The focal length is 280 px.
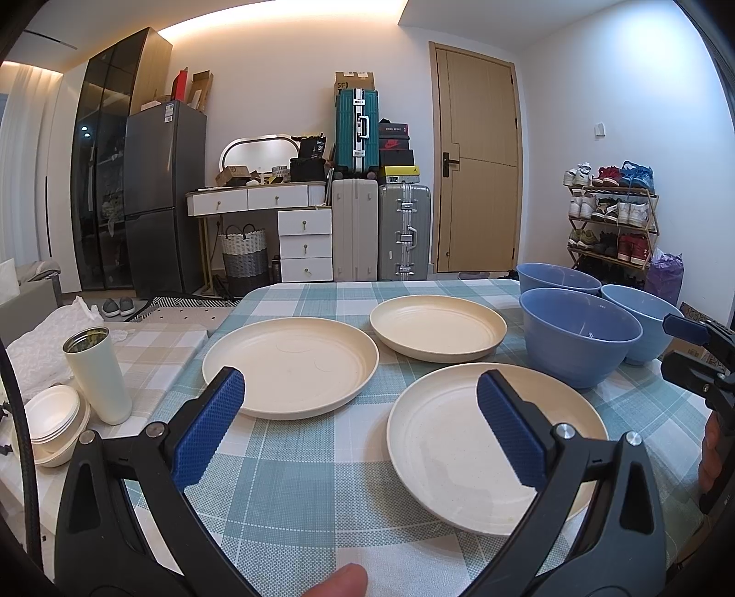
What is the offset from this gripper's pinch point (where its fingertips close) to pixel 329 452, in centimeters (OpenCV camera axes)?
(-3.0, 12.5, 10.9)

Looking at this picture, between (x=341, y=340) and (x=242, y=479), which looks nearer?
(x=242, y=479)

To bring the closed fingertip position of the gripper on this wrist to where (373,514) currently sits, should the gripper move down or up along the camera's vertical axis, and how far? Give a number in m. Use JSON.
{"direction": "down", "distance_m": 0.147}

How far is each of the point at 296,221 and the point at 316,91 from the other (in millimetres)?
1427

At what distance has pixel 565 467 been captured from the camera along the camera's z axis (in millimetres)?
47

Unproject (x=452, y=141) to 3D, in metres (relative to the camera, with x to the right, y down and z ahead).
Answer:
(1.008, -1.599, 2.663)

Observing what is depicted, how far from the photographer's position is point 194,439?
6.7 cm

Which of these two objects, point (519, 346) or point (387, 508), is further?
point (519, 346)

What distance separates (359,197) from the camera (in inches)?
85.17

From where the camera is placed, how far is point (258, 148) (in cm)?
230.3

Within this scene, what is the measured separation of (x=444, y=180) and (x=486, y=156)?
64.5 cm

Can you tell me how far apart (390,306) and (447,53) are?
3.410 meters

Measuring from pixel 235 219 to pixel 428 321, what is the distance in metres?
2.340

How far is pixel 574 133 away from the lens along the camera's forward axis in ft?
6.163

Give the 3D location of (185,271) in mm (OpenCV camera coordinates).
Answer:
(-1544, -145, 2145)

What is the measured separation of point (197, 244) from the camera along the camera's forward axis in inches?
92.77

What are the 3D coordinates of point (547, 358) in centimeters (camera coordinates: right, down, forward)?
(23.6, 8.9, 29.1)

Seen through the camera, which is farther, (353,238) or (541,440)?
(353,238)

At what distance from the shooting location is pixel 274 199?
210.2 centimetres

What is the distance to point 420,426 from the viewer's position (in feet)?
0.844

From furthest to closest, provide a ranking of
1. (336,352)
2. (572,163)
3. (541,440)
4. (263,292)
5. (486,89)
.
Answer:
(486,89), (572,163), (263,292), (336,352), (541,440)

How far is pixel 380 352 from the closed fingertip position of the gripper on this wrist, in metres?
0.307

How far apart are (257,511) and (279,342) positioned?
0.293 meters

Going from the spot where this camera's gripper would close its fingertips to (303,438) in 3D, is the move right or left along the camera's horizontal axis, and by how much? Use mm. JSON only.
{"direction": "left", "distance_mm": 58}

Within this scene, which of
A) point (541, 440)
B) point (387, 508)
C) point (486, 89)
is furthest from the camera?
point (486, 89)

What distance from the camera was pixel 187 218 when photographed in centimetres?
214.3

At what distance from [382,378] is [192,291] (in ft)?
8.103
